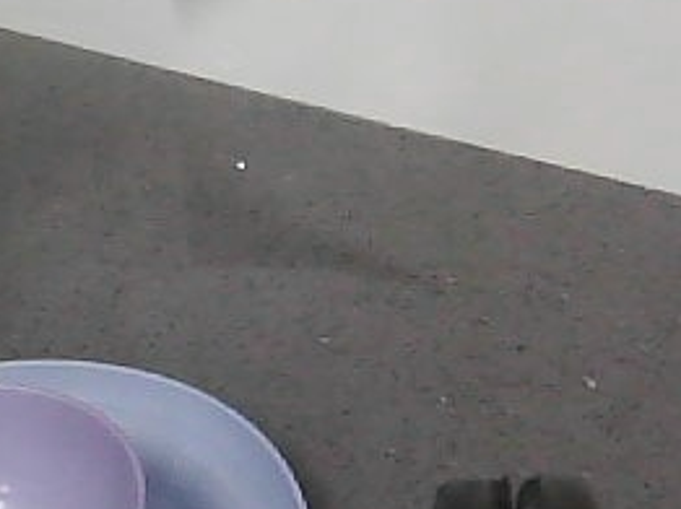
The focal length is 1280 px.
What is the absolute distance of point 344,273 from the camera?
656 millimetres

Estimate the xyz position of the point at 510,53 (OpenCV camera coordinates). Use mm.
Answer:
(97, -115, 726)

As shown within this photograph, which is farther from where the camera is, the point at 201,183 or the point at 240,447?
the point at 201,183

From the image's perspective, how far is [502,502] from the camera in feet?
0.361

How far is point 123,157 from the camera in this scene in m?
0.750

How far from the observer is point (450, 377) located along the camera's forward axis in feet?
1.923

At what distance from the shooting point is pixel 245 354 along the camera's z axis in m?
0.600

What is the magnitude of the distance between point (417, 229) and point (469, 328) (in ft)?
0.295

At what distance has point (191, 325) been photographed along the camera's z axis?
2.031 ft

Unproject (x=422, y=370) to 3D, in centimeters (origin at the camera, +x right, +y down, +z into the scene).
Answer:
(3.8, 5.3, 59.1)

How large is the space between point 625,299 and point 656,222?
8.1 cm

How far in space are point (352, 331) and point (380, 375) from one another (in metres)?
0.035

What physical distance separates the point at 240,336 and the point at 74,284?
9.0cm

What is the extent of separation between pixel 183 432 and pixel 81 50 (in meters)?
0.403

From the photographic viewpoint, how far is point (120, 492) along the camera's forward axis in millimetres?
461

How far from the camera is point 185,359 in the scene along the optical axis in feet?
1.965

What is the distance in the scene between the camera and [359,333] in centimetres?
61.3

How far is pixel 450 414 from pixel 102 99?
0.346 meters

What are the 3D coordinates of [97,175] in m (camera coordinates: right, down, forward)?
(-0.130, -0.043, 0.731)
